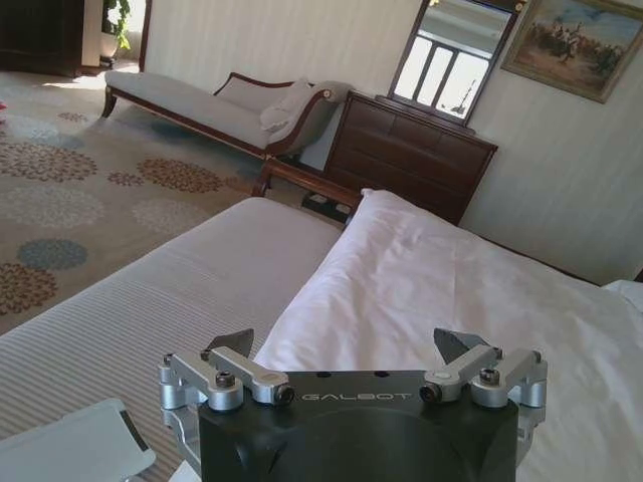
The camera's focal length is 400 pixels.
Q: How long would a straight line from the surface at <132, 99> to the surface at <62, 420> be in m? Leave out the unit.
A: 3.26
Q: how about the surface at <472, 256>, is it farther than 3.1 meters from the camera
A: No.
Q: Say the depth of the surface at <382, 211>. Answer in m. Leave out the unit.
A: 1.49
